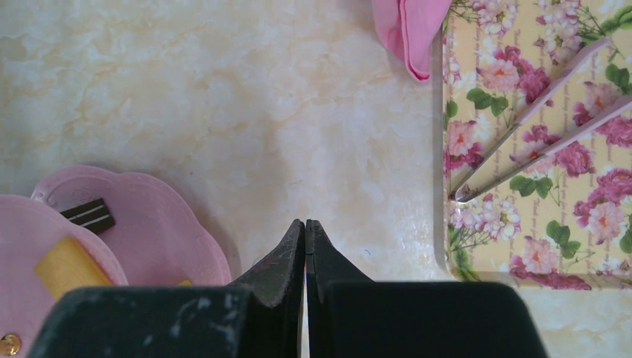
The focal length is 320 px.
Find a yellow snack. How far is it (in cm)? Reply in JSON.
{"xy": [68, 271], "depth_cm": 20.8}
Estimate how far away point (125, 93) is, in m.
0.326
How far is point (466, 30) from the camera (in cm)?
29.8
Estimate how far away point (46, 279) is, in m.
0.210
